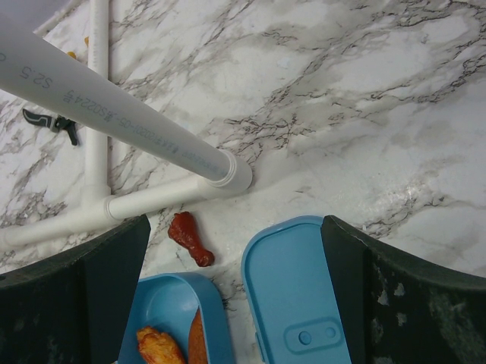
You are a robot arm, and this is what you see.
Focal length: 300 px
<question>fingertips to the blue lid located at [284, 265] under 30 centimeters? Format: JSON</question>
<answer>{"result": true}</answer>
